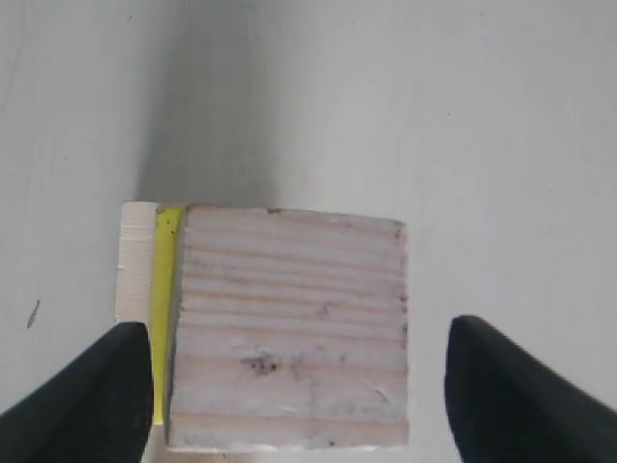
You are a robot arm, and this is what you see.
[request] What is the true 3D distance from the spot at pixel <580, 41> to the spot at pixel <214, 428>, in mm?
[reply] Roughly 388 mm.
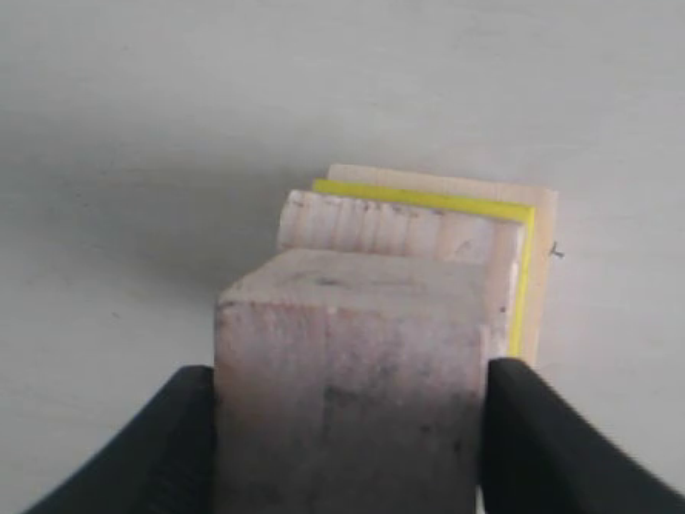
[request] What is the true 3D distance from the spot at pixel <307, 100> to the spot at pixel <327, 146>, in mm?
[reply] Roughly 24 mm.
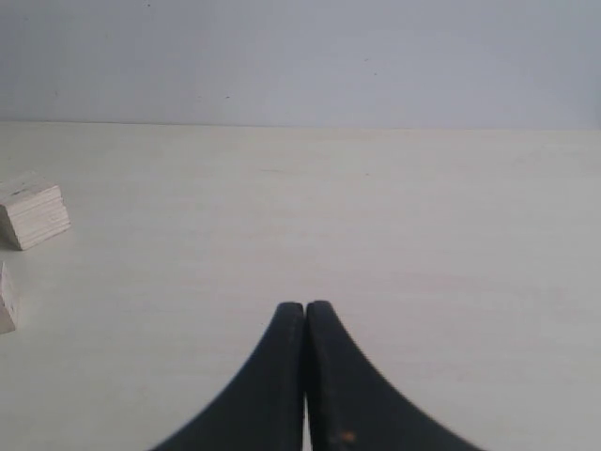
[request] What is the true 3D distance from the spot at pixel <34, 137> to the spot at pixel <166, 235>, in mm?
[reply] Roughly 326 mm.
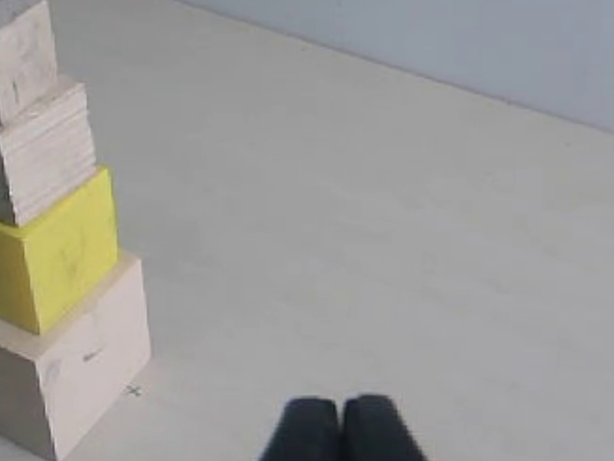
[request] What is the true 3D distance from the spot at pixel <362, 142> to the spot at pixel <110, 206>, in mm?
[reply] Roughly 288 mm.
